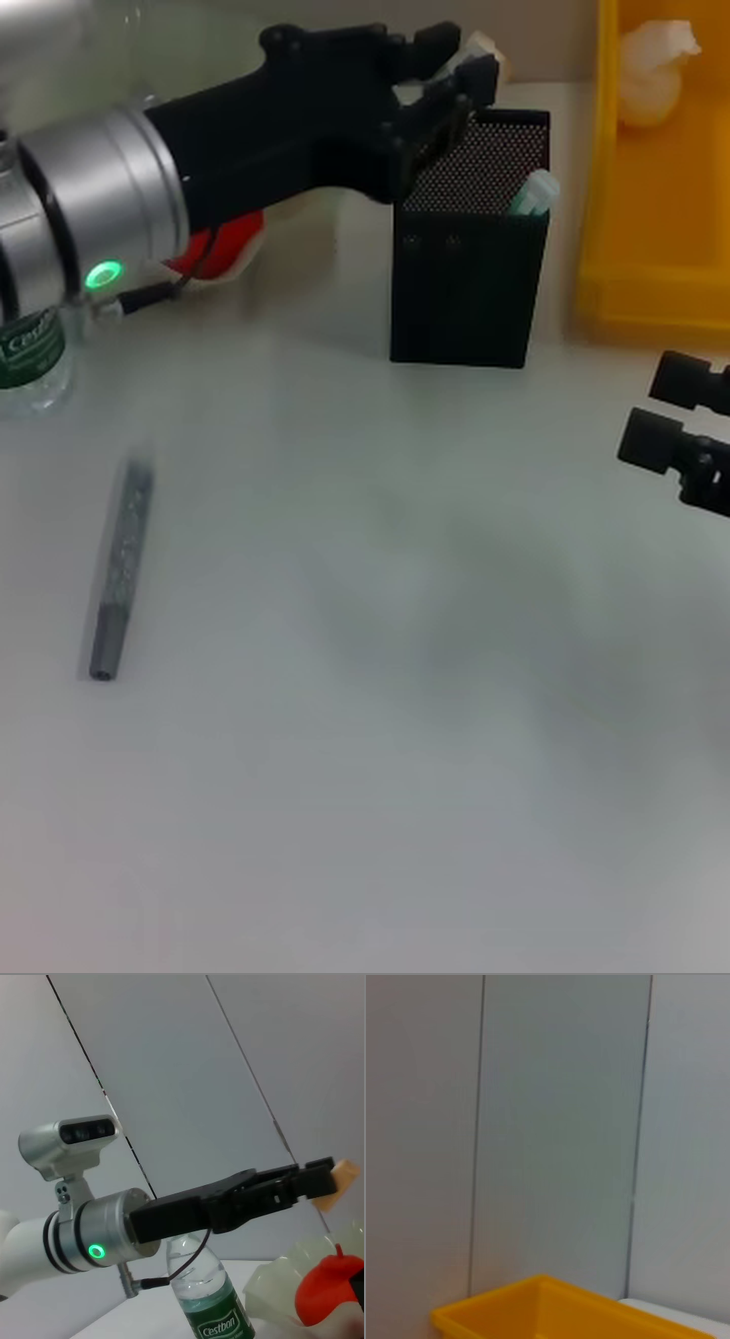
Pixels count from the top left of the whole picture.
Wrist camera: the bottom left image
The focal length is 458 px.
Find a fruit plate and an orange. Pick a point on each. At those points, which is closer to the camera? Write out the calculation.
Fruit plate: pixel (278, 1289), depth ≈ 54.9 cm
Orange: pixel (328, 1287), depth ≈ 44.9 cm
Compare the depths: 44.9 < 54.9
Closer: orange
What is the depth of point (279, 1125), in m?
0.624
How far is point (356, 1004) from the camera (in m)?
0.473
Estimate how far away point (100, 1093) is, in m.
0.973
